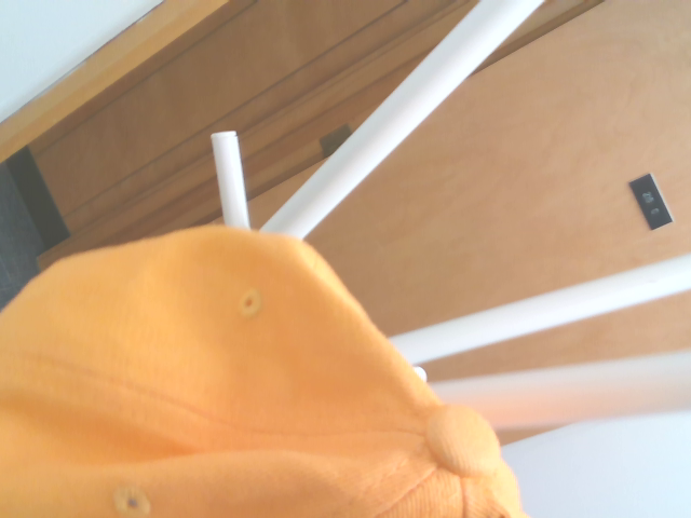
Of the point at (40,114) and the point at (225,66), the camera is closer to the point at (40,114).
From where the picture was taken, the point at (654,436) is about 1.41 m away.
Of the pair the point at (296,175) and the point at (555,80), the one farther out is the point at (296,175).
